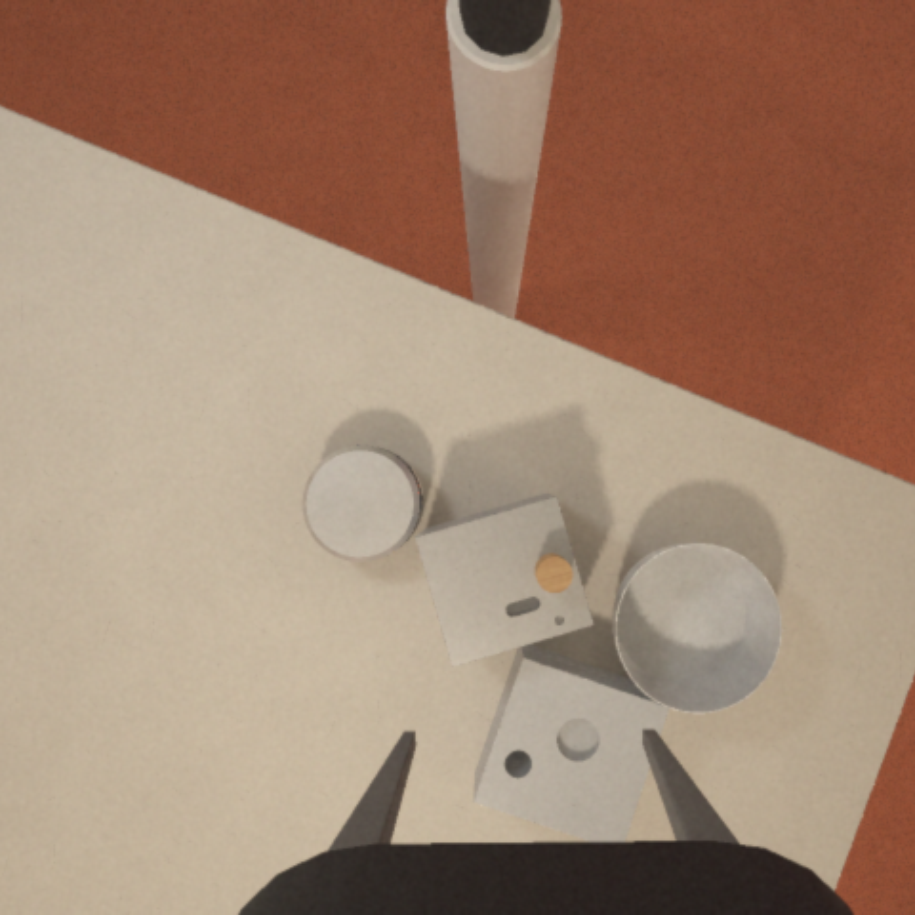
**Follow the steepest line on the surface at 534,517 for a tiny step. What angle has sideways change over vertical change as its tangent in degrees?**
90

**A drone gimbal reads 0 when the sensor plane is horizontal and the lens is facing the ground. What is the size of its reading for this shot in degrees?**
3

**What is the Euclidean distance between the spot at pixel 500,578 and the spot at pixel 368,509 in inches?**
4

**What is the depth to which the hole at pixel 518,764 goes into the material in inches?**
1

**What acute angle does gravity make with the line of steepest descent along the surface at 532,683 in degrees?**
90

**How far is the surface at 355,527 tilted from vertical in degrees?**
90

